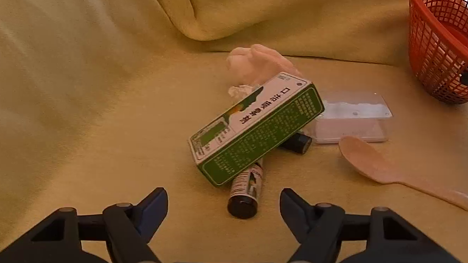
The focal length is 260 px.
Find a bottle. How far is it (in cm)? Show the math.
Location: (242, 204)
Opposite edges: (240, 218), (250, 166)
Span in the image = √((250 − 240)² + (218 − 166)²) = 53 px
Actual span ≈ 4.3 cm
Distance from the camera = focal length × actual span ÷ span in the image = 260 × 4.3 ÷ 53 = 21.1 cm
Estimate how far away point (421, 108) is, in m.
0.27
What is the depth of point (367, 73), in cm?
35.2
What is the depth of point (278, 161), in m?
0.24
